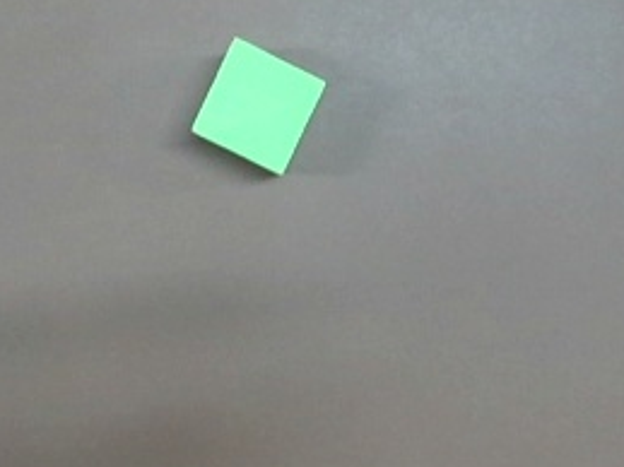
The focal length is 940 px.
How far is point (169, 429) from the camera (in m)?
0.642
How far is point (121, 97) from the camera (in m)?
0.606
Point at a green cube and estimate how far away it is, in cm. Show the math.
Position in the image: (254, 114)
Edges: (213, 84), (304, 129)
Span in the image = sqrt((304 - 213)**2 + (129 - 84)**2) = 102 px
Actual span ~ 5.9 cm
Distance from the camera = focal length * actual span / span in the image = 940 * 5.9 / 102 = 54.4 cm
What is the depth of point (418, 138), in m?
0.611
